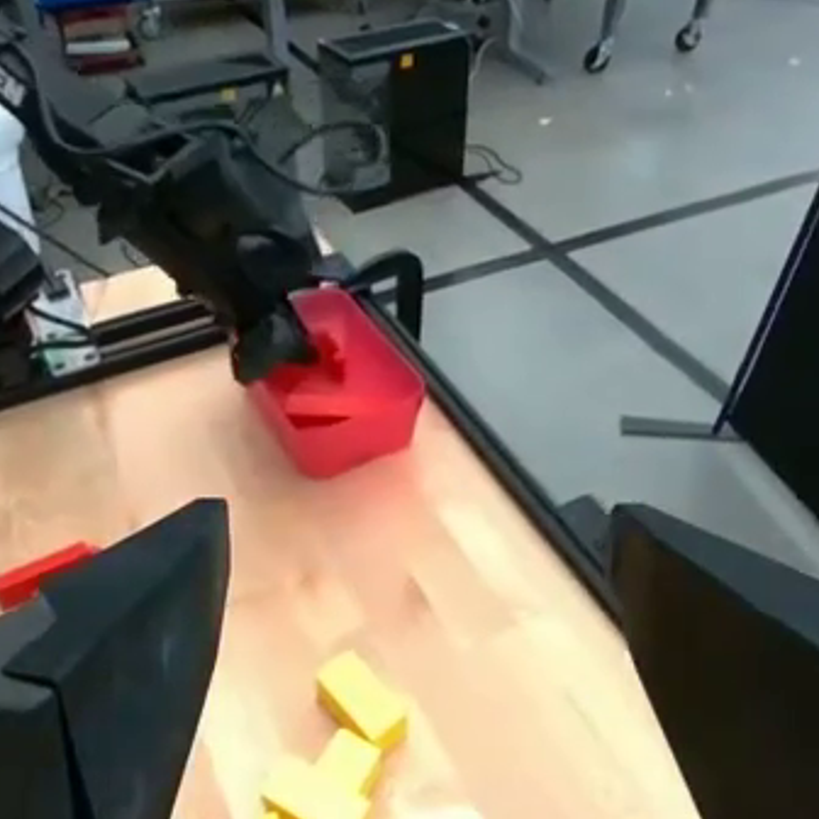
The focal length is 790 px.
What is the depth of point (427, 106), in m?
2.68
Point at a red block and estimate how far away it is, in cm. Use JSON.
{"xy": [13, 581], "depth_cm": 60.0}
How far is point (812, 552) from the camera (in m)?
1.63
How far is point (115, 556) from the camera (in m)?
0.08
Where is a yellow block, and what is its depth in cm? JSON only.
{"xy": [364, 705], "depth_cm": 51.4}
